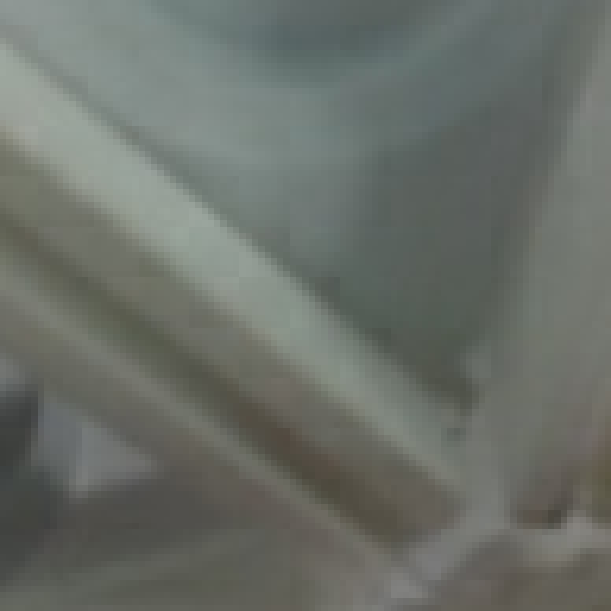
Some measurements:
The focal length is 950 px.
**Question:** distance from the surface at [330, 425] to the surface at [349, 570]?
Options: 0.02 metres | 0.01 metres
**Answer:** 0.01 metres

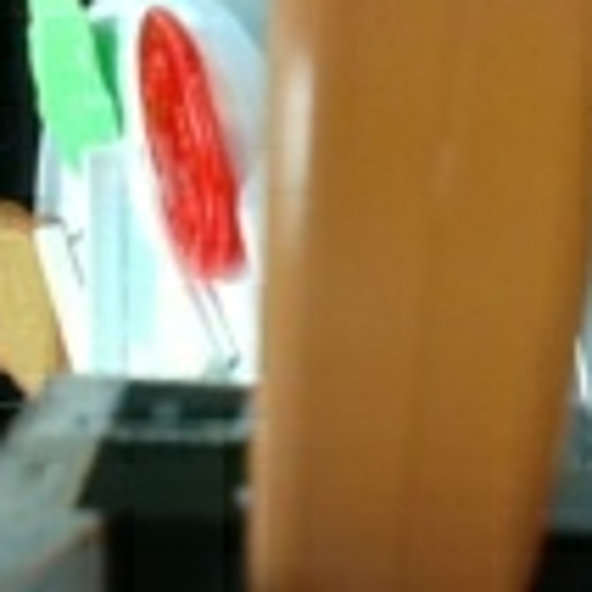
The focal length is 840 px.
**Question:** distance from the surface at [153, 332] to the tan-brown square bread slice seen at [19, 298]?
Options: 0.08 metres | 0.13 metres
**Answer:** 0.13 metres

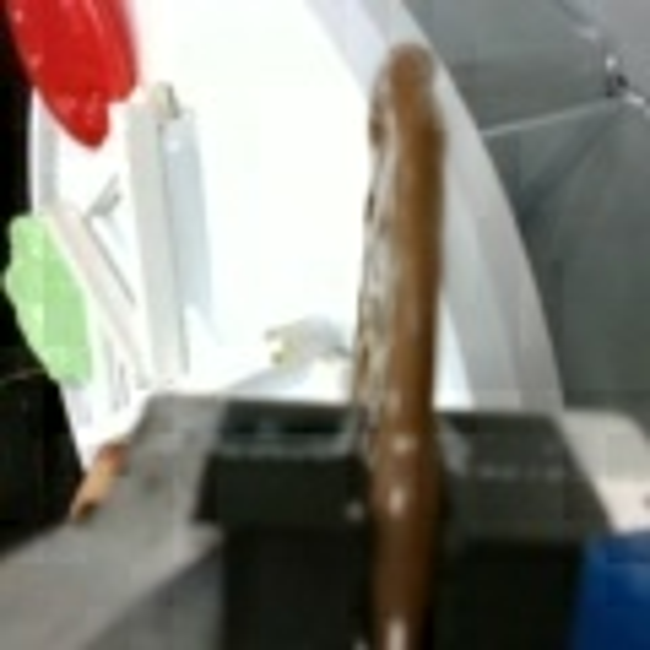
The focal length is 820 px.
**Question:** distance from the surface at [24, 468] to the surface at [111, 398]?
Options: 0.74 metres | 0.47 metres
**Answer:** 0.47 metres

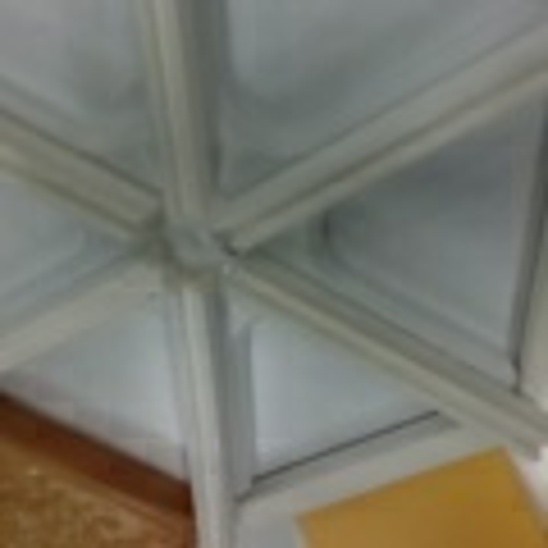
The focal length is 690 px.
**Question:** distance from the cheese seen at [426, 509] to the hub seen at [189, 244]?
Options: 0.17 metres | 0.32 metres | 0.05 metres | 0.10 metres
**Answer:** 0.10 metres

